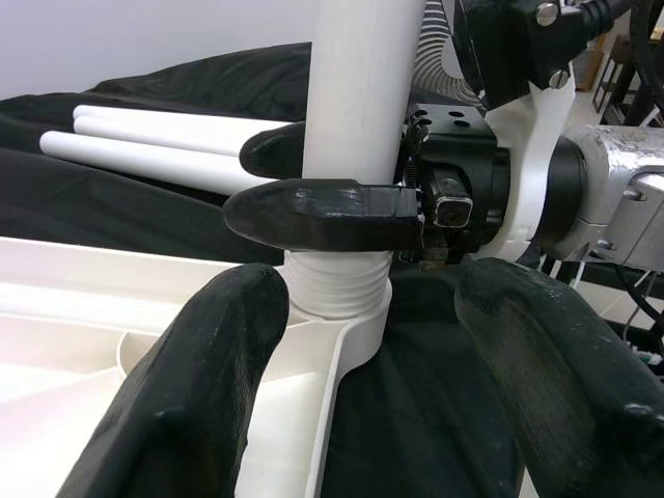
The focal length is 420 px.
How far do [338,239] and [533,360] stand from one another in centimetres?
9.7

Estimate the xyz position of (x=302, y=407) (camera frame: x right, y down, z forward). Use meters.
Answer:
(-0.015, 0.068, 0.181)

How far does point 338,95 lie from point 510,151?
0.222 ft

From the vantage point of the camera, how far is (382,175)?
163 mm

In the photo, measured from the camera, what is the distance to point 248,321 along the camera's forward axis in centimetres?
7.8

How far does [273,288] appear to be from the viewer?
9.5 centimetres

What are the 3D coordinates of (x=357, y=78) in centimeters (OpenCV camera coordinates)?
(0.7, -5.8, 14.3)

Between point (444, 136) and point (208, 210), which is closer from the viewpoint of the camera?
point (444, 136)

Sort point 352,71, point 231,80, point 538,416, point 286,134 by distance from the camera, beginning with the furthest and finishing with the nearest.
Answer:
point 231,80 > point 286,134 > point 352,71 > point 538,416

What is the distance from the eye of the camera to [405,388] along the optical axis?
0.632 ft

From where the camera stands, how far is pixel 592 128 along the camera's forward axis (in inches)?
6.54

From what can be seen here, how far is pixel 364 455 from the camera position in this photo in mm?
166

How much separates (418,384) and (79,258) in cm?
18.5

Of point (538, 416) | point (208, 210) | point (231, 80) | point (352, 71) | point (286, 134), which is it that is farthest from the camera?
point (231, 80)

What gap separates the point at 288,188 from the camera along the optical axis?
6.28 inches

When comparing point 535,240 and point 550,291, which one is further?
point 535,240

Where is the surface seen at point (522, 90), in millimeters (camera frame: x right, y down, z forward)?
(64, -55, 146)

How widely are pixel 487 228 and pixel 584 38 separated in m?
0.069

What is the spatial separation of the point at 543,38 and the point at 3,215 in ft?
1.230

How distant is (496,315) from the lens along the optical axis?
0.271ft

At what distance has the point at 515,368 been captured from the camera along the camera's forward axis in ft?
0.247

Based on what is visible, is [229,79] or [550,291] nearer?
[550,291]

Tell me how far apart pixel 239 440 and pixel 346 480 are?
105 mm
